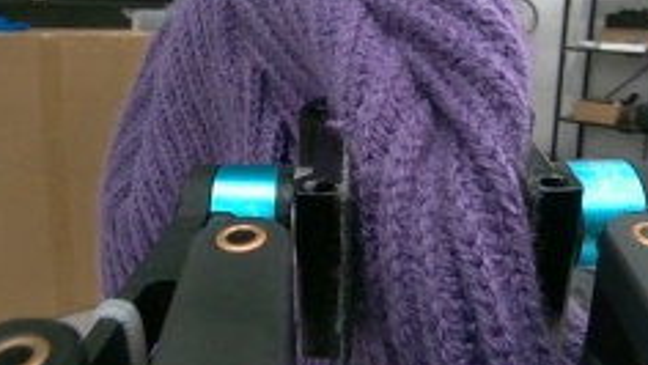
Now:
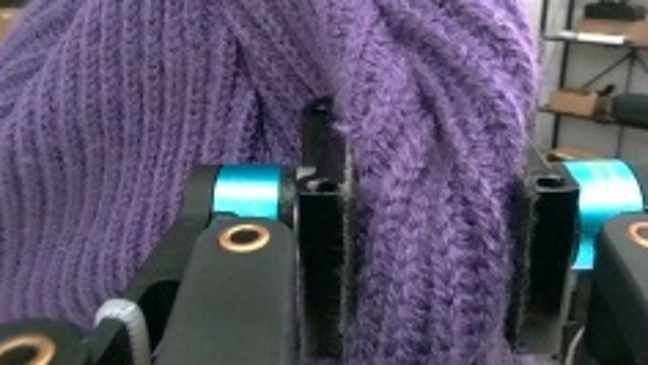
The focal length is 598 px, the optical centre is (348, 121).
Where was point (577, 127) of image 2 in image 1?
[602, 137]
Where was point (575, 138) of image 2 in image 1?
[599, 148]
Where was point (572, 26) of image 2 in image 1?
[594, 36]
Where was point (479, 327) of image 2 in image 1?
moved
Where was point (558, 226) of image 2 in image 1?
on the gripper
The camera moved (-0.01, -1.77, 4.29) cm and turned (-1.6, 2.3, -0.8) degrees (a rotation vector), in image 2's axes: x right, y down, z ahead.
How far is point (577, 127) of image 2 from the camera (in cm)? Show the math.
In image 1: (602, 137)
Lens distortion: small
With the camera's turn undone = (602, 137) rotated by (1.6, -2.3, 0.8) degrees = (574, 123)
Parallax in y = 123 - 127 = -4 px, too small to triangulate
Depth ≈ 323.2 cm
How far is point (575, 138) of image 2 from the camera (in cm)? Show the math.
In image 1: (599, 148)
Lens distortion: small
With the camera's turn undone = (599, 148) rotated by (1.6, -2.3, 0.8) degrees = (571, 134)
Parallax in x = 571 - 575 = -4 px, too small to triangulate
Depth ≈ 324.6 cm
